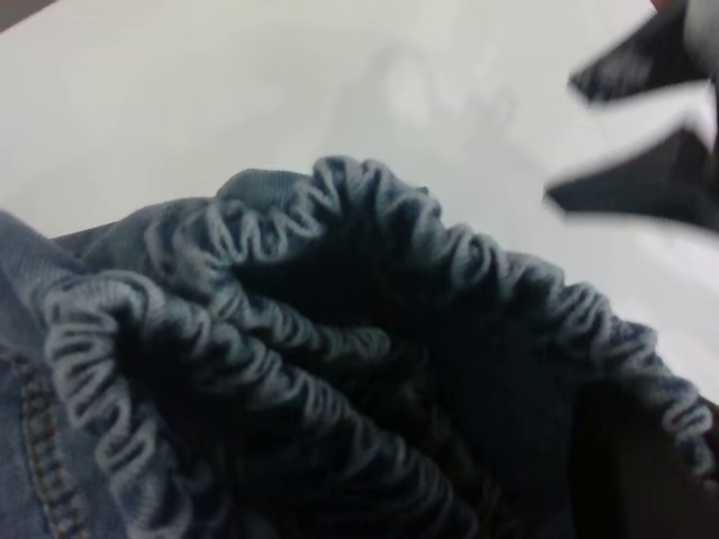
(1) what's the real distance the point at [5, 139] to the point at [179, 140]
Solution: ~8.2 cm.
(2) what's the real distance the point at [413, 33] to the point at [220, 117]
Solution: ~15.7 cm.
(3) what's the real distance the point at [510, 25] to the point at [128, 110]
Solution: ~28.5 cm.
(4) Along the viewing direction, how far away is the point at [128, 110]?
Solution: ~36.3 cm.
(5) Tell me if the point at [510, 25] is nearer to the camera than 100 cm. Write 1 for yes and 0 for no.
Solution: 1
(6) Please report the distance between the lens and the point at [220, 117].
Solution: ~38.4 cm.
